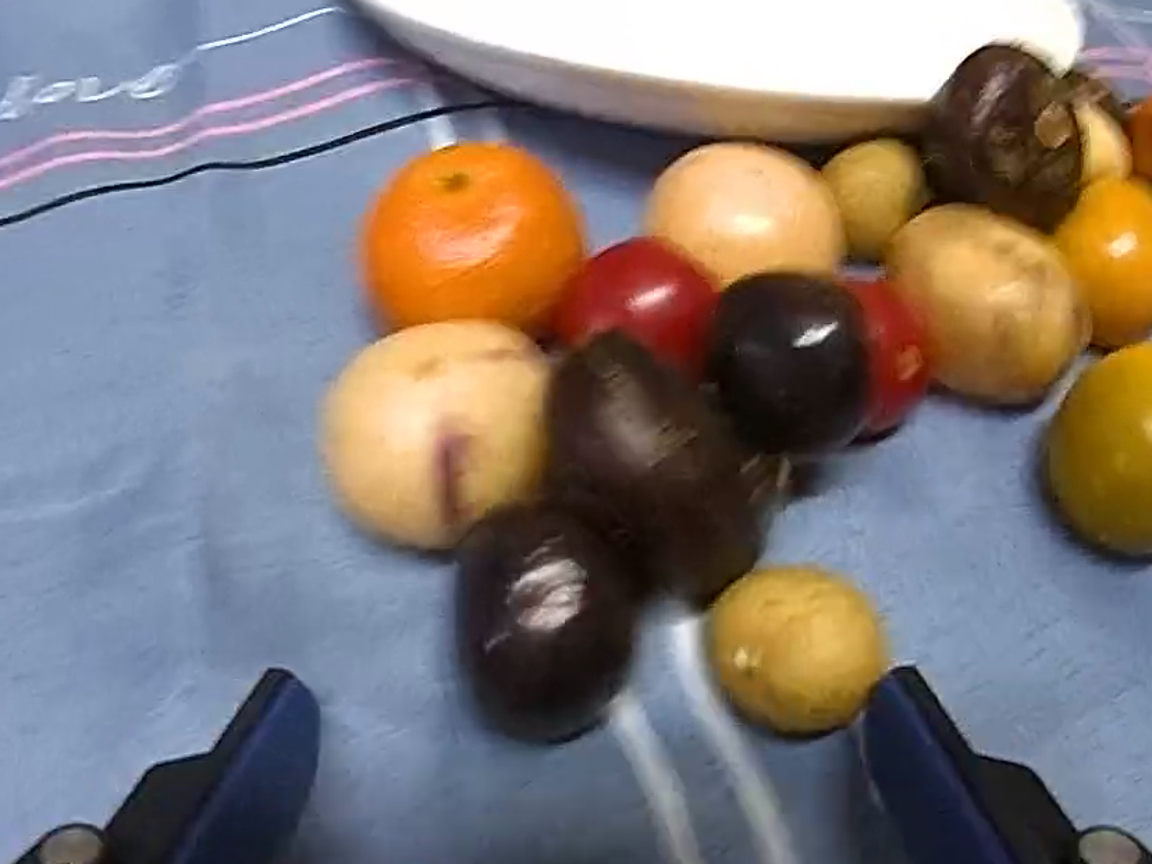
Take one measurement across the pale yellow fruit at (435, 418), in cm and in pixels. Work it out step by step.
Real size ≈ 3.7 cm
Endpoints: (435, 323), (435, 548)
Size in pixels = 548 - 323 = 225 px
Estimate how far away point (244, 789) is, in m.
0.088
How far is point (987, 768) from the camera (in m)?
0.085
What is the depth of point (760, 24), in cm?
25.5
